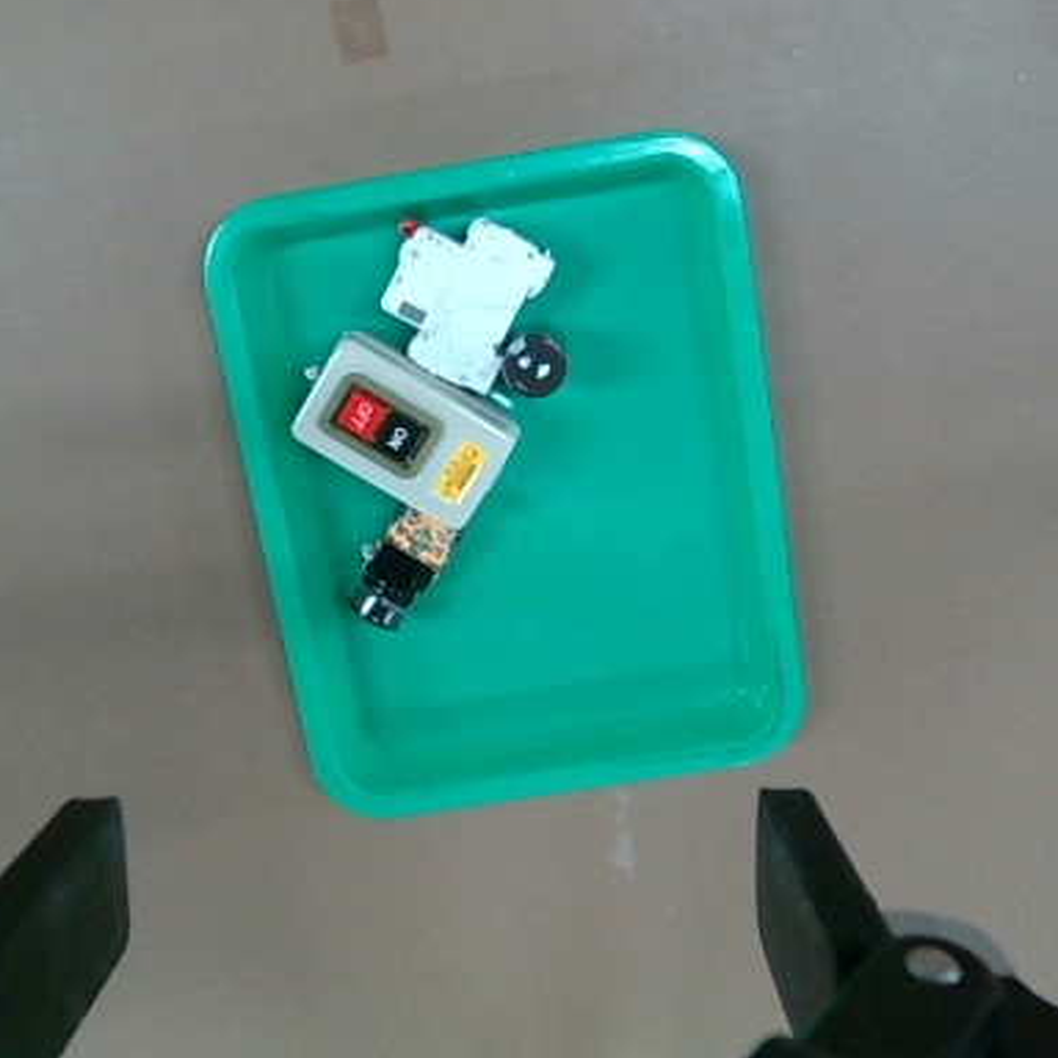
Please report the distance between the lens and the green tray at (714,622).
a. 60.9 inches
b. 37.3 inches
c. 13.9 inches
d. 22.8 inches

d

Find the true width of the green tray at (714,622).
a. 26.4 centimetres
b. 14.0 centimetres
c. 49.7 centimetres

a

